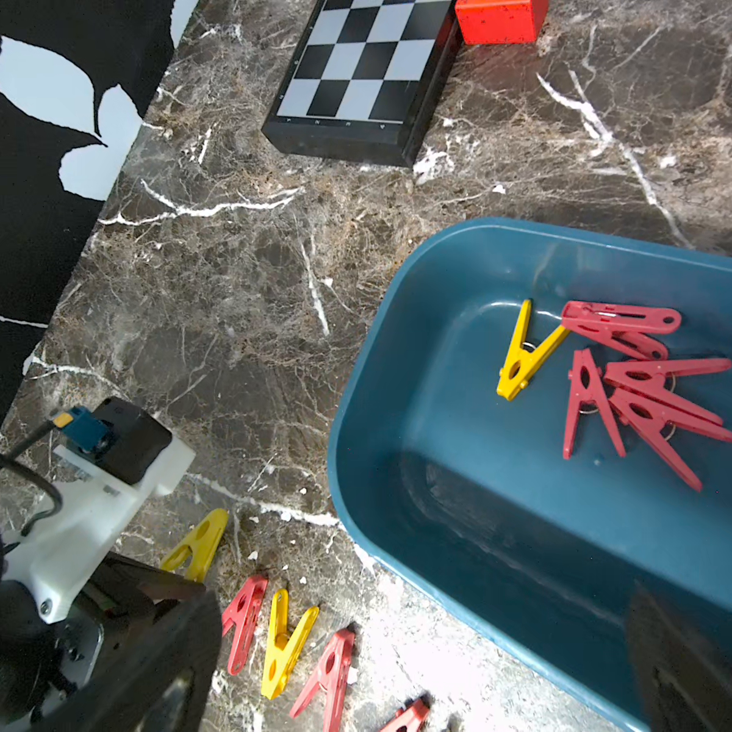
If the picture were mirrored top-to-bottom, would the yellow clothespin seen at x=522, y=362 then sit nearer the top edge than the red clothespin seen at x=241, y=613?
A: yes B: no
B
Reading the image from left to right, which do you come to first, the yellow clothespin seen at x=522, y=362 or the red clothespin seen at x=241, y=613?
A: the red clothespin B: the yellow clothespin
A
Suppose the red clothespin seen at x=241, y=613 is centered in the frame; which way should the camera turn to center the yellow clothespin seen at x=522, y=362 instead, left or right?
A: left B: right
B
